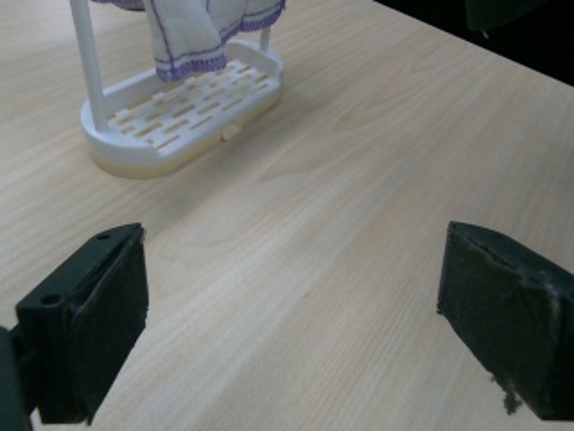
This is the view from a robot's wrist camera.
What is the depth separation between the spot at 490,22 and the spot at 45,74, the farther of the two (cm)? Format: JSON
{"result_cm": 14.5}
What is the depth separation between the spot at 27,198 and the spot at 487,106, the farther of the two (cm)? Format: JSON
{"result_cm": 16.6}
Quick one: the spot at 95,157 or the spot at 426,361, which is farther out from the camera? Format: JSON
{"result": "spot at 95,157"}
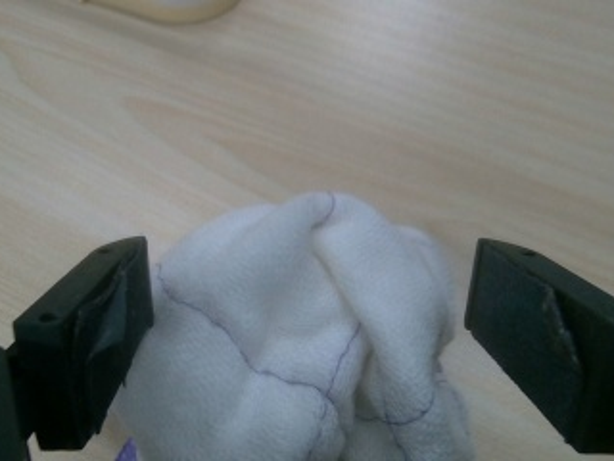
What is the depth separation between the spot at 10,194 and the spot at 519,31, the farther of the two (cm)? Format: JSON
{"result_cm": 5.8}
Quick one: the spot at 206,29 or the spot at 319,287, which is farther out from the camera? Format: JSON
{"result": "spot at 206,29"}
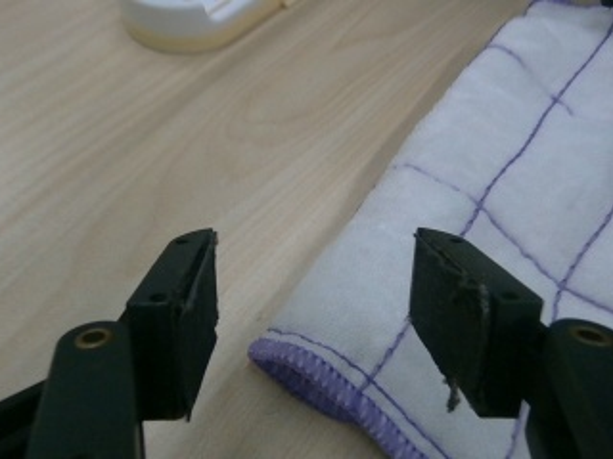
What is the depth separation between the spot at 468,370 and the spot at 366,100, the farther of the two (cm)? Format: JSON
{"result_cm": 12.9}
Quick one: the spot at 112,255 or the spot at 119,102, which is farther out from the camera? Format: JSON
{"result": "spot at 119,102"}
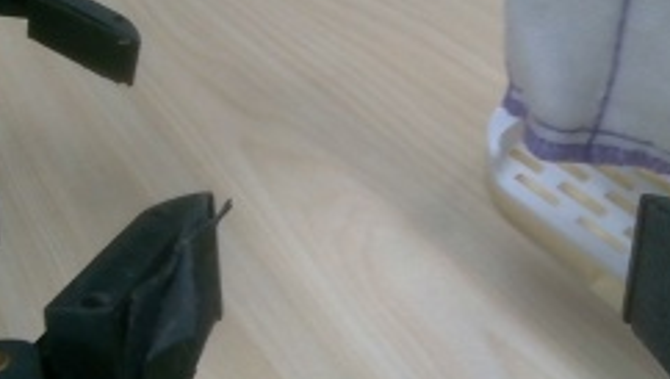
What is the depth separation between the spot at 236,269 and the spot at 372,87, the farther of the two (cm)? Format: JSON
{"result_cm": 5.3}
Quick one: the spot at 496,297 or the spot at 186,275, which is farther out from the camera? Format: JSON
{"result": "spot at 496,297"}
